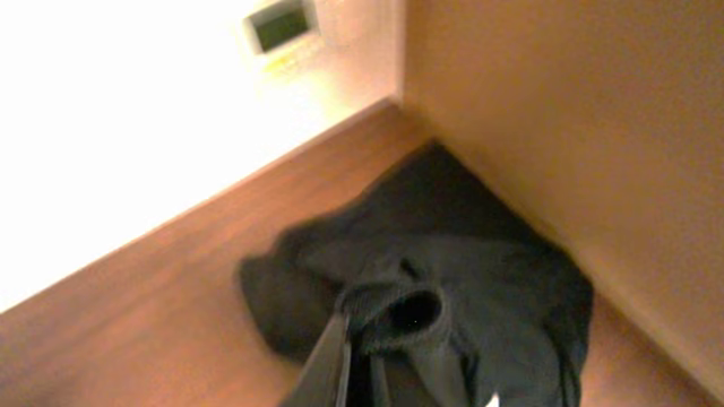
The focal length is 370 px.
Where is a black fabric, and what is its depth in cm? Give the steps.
Position in the image: (425, 247)
Endpoints: (292, 229), (588, 318)
Size in the image = sqrt((588 - 292)^2 + (318 - 229)^2) = 309 px
Real size ≈ 40.8 cm
Depth = focal length * real size / size in the image = 370 * 40.8 / 309 = 48.9 cm
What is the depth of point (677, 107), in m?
0.304
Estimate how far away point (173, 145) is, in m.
0.488
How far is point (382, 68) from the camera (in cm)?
60.3
